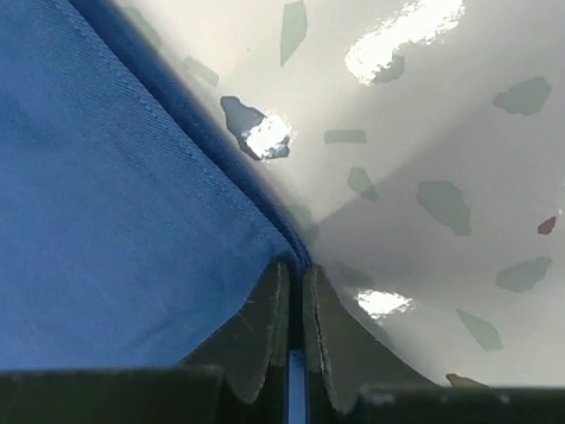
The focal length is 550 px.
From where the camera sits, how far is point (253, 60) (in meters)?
0.14

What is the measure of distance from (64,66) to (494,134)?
0.370ft

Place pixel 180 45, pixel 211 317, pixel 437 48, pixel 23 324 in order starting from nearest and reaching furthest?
pixel 437 48 → pixel 180 45 → pixel 211 317 → pixel 23 324

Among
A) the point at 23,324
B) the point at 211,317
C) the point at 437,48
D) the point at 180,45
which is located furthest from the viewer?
the point at 23,324

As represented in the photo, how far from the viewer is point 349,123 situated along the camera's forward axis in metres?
0.13

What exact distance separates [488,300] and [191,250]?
82 millimetres

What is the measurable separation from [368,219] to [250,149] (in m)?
0.04

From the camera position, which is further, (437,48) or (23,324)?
(23,324)

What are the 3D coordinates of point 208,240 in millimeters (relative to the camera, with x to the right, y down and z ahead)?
(-21, 8, 156)

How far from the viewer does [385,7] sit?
0.397ft

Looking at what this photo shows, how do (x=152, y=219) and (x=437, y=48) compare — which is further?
(x=152, y=219)

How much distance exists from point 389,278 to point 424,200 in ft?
0.08

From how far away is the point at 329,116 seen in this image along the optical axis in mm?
135

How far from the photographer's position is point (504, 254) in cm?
13.3

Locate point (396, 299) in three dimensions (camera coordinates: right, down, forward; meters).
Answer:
(0.031, 0.023, 0.147)

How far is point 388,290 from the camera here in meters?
0.15

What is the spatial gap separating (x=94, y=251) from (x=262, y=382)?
0.11 metres

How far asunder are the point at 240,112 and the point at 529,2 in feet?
0.23

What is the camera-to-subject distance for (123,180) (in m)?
0.16

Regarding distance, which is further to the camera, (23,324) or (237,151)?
(23,324)

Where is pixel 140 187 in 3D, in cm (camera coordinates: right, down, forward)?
(-4.0, -0.7, 15.7)

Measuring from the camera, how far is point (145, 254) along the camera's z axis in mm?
164

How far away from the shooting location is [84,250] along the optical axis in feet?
0.56
